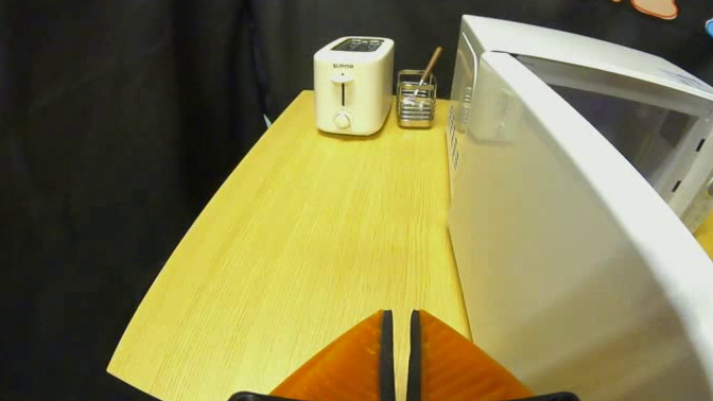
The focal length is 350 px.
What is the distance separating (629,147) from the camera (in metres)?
0.386

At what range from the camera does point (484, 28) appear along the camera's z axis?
34.3cm

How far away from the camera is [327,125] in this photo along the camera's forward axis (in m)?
0.577

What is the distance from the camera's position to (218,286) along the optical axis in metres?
0.337

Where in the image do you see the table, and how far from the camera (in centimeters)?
(297, 249), 38.4 centimeters

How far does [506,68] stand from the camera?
220 millimetres

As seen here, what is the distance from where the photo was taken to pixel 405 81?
63.6 centimetres

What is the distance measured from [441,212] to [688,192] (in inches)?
14.06

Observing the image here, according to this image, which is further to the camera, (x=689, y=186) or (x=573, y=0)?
(x=573, y=0)

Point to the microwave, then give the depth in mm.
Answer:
(616, 91), 244 mm

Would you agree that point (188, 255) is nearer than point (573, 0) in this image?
Yes

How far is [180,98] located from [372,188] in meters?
0.398

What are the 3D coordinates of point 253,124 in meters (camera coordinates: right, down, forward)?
(-0.274, -0.216, 0.833)

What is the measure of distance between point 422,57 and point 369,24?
0.155 m

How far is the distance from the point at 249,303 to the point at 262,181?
0.220 metres

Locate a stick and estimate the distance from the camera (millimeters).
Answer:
[432, 64], 627 millimeters

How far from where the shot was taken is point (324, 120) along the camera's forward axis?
57.4 cm

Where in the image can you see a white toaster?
(354, 85)

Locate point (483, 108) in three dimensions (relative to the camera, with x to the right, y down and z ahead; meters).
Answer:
(0.106, -0.087, 0.260)

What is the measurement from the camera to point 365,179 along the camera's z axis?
488 mm

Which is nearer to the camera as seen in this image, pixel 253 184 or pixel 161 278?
pixel 161 278
